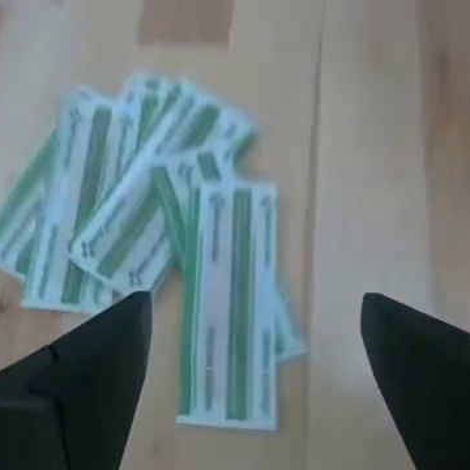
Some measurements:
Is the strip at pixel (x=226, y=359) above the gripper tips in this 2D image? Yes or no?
No.
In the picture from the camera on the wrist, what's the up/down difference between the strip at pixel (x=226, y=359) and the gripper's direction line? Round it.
Down 0.04 meters.
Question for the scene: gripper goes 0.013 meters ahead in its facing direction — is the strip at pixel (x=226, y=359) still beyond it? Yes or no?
Yes.
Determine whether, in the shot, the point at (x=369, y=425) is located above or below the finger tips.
Below.
